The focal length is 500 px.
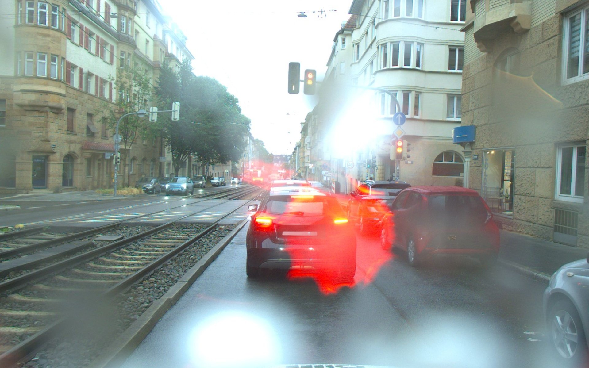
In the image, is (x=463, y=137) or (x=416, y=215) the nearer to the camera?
(x=416, y=215)

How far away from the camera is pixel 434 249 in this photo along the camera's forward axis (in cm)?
901

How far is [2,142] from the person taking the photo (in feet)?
110

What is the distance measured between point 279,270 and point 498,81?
12.4 meters

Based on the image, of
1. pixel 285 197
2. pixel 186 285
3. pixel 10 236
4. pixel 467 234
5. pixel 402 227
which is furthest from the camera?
pixel 10 236

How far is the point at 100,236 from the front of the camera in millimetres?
13542

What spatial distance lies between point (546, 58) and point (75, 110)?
34682 millimetres

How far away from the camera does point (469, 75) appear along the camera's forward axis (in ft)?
62.0

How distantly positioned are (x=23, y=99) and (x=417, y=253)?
32.3 meters

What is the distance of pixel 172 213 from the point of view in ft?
66.3

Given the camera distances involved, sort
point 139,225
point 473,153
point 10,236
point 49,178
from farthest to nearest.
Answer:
1. point 49,178
2. point 473,153
3. point 139,225
4. point 10,236

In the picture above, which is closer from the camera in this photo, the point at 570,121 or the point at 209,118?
the point at 570,121

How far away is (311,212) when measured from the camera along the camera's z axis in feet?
25.0

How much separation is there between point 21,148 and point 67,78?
8084 millimetres

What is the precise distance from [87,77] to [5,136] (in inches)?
461

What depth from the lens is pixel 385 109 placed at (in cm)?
3448

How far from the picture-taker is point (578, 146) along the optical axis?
39.5 feet

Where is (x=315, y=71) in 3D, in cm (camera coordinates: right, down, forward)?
(71, -457, 2178)

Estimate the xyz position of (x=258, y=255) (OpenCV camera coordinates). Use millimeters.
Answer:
(-611, 1069, 7487)

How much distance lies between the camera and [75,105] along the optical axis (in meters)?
37.8

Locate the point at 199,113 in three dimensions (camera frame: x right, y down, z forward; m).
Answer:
(-11.96, -7.70, 59.62)

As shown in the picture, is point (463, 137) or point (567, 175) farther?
point (463, 137)

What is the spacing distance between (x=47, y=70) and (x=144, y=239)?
25.8m
